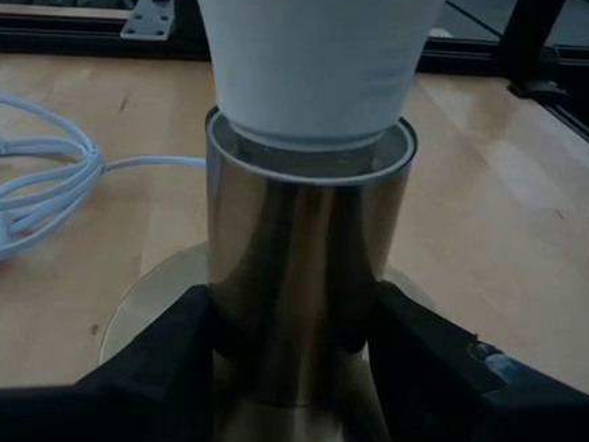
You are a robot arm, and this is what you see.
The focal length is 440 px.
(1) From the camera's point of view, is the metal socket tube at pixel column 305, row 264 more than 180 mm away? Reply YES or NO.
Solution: NO.
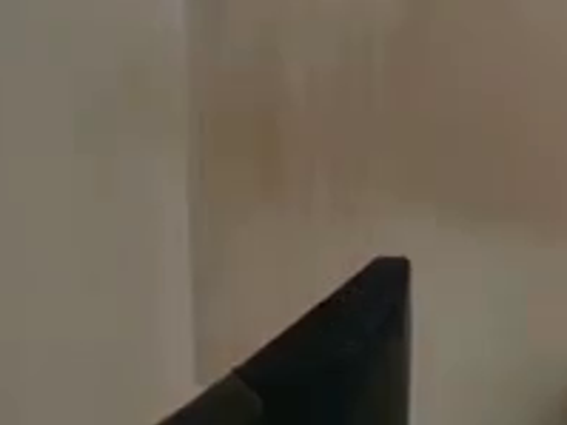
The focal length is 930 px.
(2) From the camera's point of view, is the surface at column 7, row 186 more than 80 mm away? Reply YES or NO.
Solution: YES.
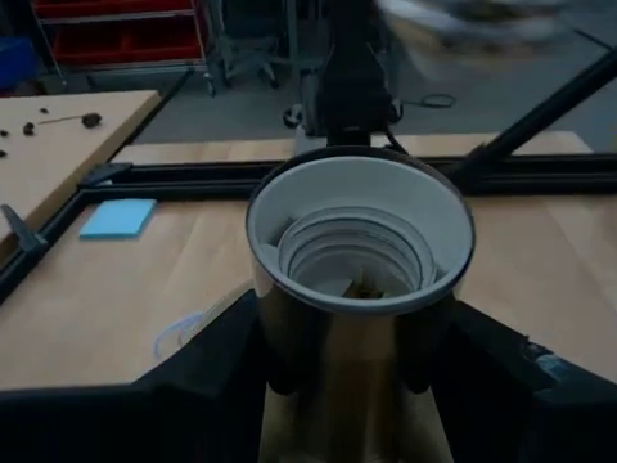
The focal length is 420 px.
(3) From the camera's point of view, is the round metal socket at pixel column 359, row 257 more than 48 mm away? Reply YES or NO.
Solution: YES.
